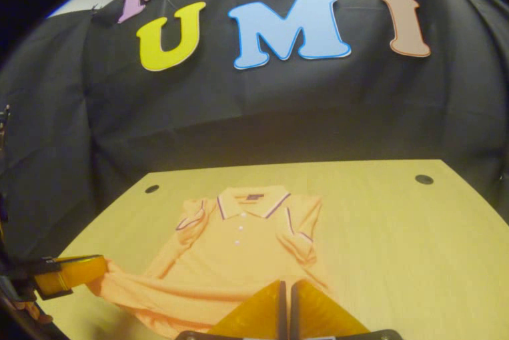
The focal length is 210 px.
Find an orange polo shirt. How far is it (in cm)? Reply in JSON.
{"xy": [239, 245], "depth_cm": 36.1}
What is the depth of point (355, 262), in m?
0.304
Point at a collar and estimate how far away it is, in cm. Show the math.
Pixel: (263, 208)
Opposite edges: (218, 204), (283, 201)
Size in the image = sqrt((283 - 218)^2 + (204 - 201)^2) = 65 px
Real size ≈ 14.8 cm
Distance from the camera = focal length * real size / size in the image = 210 * 14.8 / 65 = 47.8 cm
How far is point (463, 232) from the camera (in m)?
0.299
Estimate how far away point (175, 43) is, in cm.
49.1
